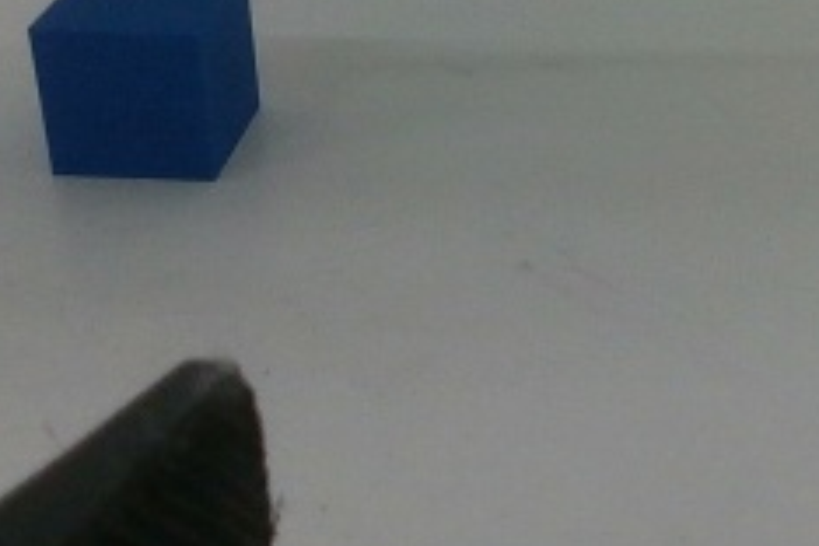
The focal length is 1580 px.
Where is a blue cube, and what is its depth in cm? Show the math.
Pixel: (148, 71)
Endpoints: (36, 73), (257, 73)
Span in pixels = 257 − 36 = 221 px
Real span ≈ 7.0 cm
Depth = focal length × real span ÷ span in pixels = 1580 × 7.0 ÷ 221 = 50.0 cm
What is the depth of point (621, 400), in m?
0.402
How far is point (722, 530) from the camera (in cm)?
36.0
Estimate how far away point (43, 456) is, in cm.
37.8
